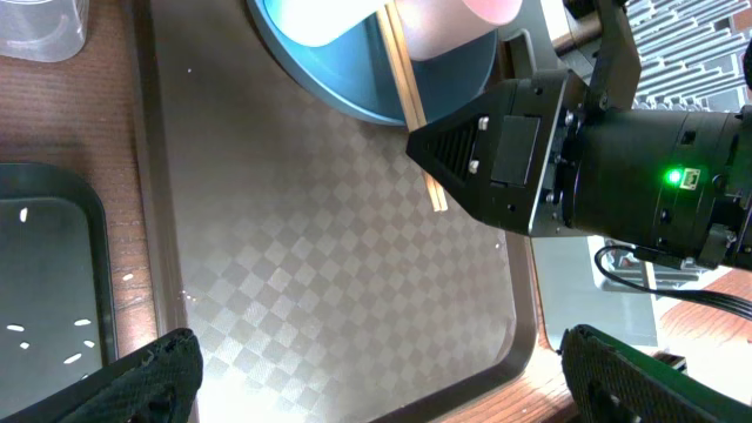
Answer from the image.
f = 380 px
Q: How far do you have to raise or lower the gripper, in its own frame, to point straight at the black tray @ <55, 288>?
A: 4.3 cm down
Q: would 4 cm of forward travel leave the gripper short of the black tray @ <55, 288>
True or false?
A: True
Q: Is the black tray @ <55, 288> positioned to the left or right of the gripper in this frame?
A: Left
